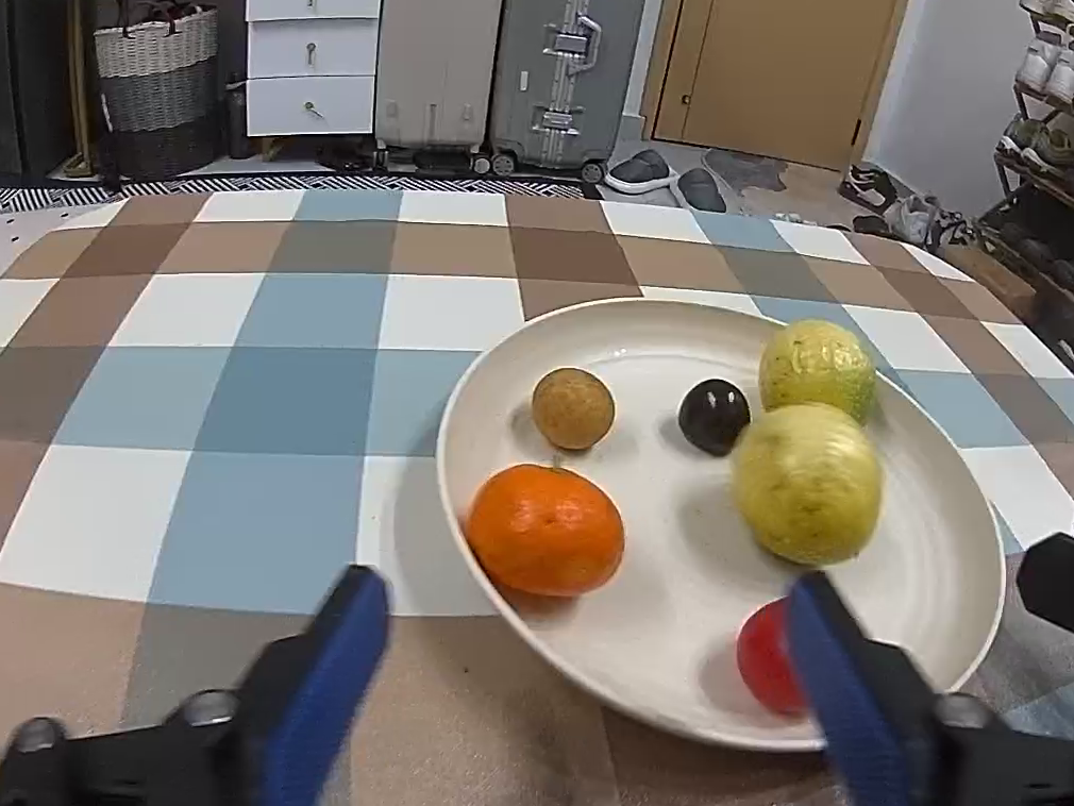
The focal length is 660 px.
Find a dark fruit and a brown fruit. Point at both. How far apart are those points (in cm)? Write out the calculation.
Dark fruit: at (714, 418), depth ~ 25.0 cm
Brown fruit: at (573, 407), depth ~ 23.3 cm
Offset in the image plane ~ 5.4 cm
Depth offset = 25.0 - 23.3 = 1.7 cm
Straight-line distance = sqrt(offset in the image plane**2 + depth offset**2) = sqrt(5.4**2 + 1.7**2) = 5.7 cm
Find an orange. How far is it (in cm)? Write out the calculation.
Location: (547, 530)
Opposite edges: (463, 521), (625, 545)
Size in pixels = sqrt((625 - 463)**2 + (545 - 521)**2) = 164 px
Physical size ~ 4.6 cm
Distance = focal length * physical size / size in pixels = 660 * 4.6 / 164 = 18.5 cm
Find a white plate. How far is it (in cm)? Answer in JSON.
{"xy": [956, 482], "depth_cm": 23.8}
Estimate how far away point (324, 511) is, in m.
0.21
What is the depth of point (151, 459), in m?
0.21
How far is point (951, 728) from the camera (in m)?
0.06
